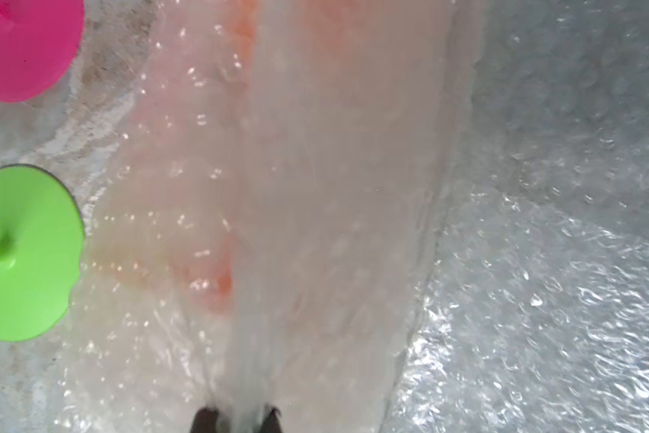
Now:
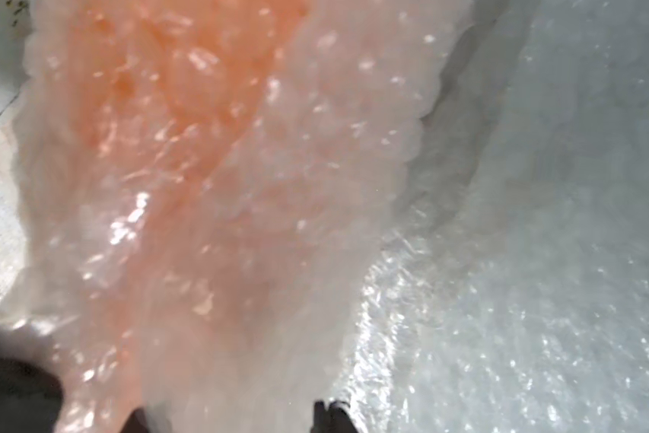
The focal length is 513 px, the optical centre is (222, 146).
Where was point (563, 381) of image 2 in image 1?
out of view
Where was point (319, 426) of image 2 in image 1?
on the gripper
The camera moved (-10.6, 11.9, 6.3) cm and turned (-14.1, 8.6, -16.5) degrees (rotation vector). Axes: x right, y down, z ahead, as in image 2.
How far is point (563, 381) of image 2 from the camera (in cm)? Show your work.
Match in image 1: out of view, so can't triangulate
Depth ≈ 16.1 cm
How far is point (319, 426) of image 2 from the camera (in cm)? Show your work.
Match in image 1: it moves with the camera, so can't triangulate
Depth ≈ 8.8 cm
